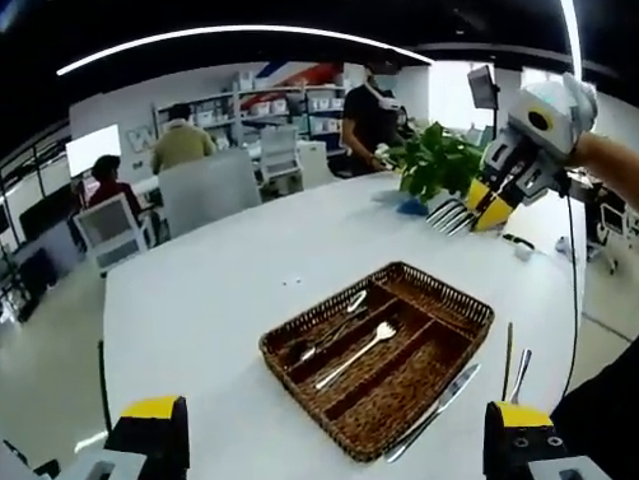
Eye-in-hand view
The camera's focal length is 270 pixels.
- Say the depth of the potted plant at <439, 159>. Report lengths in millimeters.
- 735 millimeters
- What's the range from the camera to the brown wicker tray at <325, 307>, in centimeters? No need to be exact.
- 48 centimeters
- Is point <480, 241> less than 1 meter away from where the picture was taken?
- yes
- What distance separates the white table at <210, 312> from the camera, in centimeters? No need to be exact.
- 55 centimeters
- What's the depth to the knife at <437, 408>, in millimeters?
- 305 millimeters
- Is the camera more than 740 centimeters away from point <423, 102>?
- no
